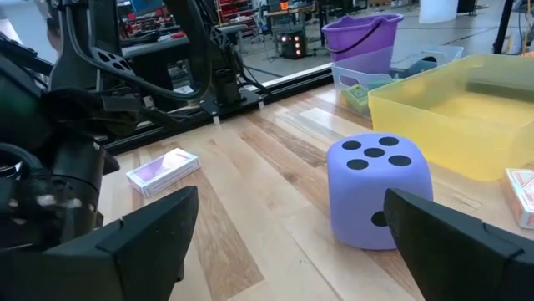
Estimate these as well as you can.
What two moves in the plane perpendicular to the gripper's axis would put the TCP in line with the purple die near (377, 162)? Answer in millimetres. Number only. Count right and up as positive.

[+78, -30]

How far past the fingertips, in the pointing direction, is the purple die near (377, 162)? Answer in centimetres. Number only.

10.6

